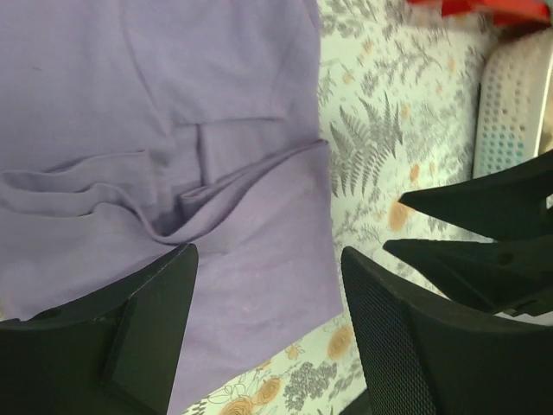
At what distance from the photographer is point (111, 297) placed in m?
0.085

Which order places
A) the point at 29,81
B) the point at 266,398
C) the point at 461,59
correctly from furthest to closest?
1. the point at 461,59
2. the point at 266,398
3. the point at 29,81

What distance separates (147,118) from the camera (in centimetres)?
20.9

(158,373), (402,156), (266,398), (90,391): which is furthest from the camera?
(402,156)

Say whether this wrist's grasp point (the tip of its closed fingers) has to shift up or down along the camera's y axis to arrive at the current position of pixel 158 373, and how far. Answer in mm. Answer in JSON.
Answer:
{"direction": "down", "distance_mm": 31}

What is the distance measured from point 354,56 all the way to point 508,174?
169mm

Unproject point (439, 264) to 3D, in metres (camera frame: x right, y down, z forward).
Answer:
(0.116, 0.037, 0.230)

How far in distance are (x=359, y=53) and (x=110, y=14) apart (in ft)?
0.721

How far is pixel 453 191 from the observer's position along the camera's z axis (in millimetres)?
246

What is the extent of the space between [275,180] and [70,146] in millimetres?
144

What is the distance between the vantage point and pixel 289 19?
10.22 inches

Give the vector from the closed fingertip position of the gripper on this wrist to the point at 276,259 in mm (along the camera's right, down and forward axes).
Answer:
(7, 24, 139)

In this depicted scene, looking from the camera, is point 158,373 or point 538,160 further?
point 538,160

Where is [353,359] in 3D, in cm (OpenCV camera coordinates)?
(10.6, 18.7, 42.4)

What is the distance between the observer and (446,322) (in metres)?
0.066

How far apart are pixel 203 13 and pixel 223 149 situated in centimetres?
8.8

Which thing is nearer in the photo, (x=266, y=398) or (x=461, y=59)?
(x=266, y=398)

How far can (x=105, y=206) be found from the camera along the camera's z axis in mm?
204

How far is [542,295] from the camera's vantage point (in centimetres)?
18.7

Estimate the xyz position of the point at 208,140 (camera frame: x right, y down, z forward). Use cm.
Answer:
(-4.3, -4.9, 23.8)

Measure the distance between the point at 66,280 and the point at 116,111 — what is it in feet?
0.341

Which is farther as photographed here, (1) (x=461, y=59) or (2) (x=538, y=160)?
(1) (x=461, y=59)

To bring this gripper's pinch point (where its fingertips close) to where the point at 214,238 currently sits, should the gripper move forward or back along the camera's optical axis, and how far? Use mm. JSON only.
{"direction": "forward", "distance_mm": 91}

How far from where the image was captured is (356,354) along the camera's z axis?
0.426 m

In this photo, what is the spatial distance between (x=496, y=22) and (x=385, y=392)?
0.549 m

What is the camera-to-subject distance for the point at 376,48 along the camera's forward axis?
330 millimetres

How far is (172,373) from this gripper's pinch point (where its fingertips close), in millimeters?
60
